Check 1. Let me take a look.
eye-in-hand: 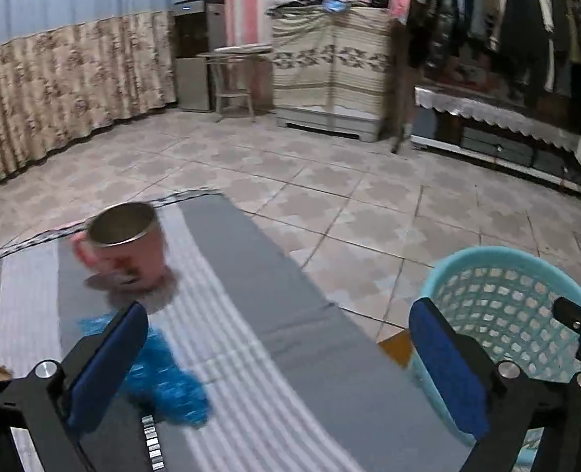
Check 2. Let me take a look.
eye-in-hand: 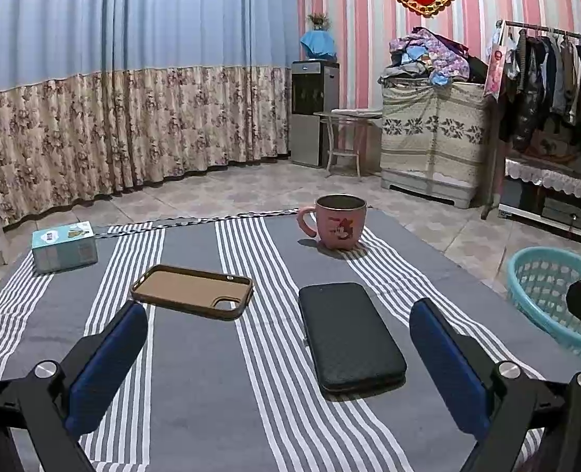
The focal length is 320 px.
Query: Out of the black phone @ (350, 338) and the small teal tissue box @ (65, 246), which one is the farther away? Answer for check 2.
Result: The small teal tissue box.
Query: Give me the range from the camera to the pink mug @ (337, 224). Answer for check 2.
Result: 471 mm.
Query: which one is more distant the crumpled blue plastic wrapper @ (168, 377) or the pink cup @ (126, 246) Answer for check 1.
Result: The pink cup.
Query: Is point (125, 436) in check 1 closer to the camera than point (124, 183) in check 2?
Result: Yes.
